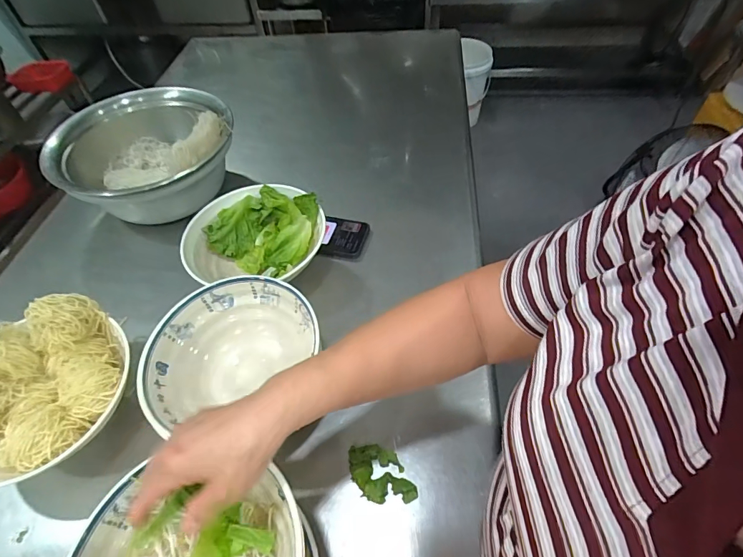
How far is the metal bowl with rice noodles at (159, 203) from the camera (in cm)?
78.1
